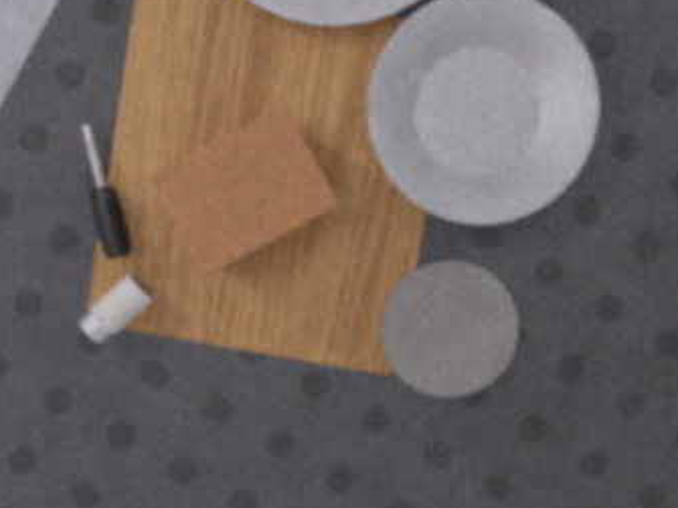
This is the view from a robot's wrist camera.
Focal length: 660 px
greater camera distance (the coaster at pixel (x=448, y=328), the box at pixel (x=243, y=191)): the coaster
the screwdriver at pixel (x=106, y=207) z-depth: 47 cm
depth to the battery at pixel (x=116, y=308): 47 cm
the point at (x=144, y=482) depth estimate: 50 cm
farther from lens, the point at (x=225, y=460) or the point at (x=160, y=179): the point at (x=225, y=460)
